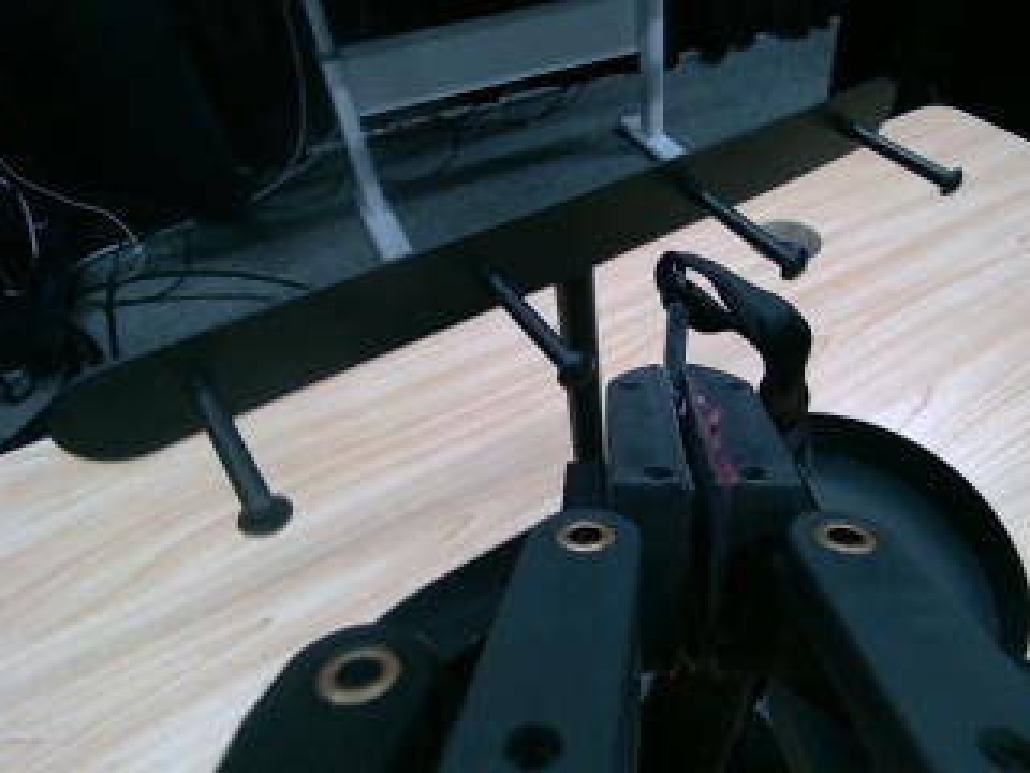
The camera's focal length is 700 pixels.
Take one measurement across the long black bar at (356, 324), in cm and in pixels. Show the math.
True span ≈ 22.3 cm
Opposite edges: (53, 437), (846, 142)
Span in the image = √((846 − 53)² + (437 − 142)²) = 846 px
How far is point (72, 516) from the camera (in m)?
0.348
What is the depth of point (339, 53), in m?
1.376
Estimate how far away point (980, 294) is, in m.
0.433
